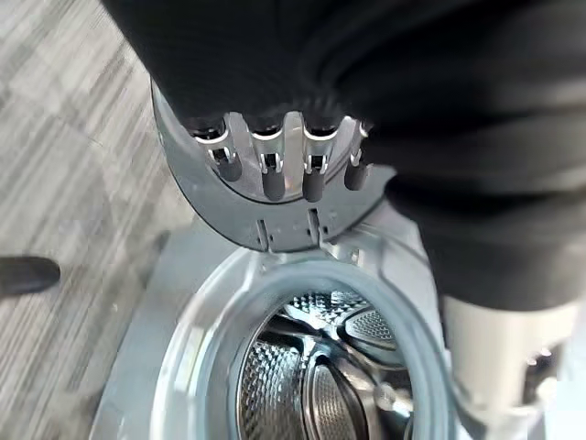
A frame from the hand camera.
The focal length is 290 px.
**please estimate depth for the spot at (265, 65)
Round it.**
~7 centimeters

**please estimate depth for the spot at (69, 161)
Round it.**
~53 centimeters

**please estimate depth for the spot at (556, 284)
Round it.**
~6 centimeters

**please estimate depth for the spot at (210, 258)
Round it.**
~53 centimeters

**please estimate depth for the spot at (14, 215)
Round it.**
~46 centimeters

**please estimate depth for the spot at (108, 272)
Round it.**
~57 centimeters

